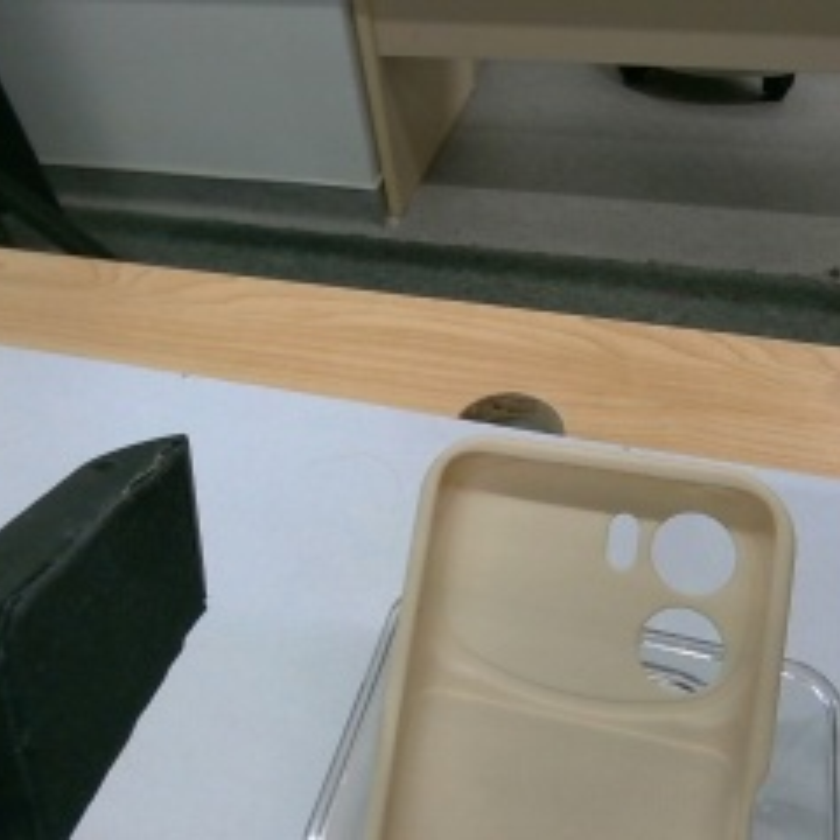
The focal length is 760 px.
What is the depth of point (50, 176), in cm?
168.9
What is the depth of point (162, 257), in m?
1.538
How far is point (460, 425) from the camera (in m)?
0.315
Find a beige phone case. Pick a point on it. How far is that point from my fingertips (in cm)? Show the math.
Where the fingertips would meet: pixel (523, 476), depth ~ 11.2 cm
Beige phone case: pixel (544, 743), depth ~ 16.6 cm
Ahead = object depth - fingertip depth = 16.6 - 11.2 = 5.4 cm
Right of the fingertips ~ 0.9 cm
Down from the fingertips ~ 6.3 cm
Total distance = sqrt(ahead**2 + right**2 + down**2) = sqrt(5.4**2 + 0.9**2 + 6.3**2) = 8.3 cm
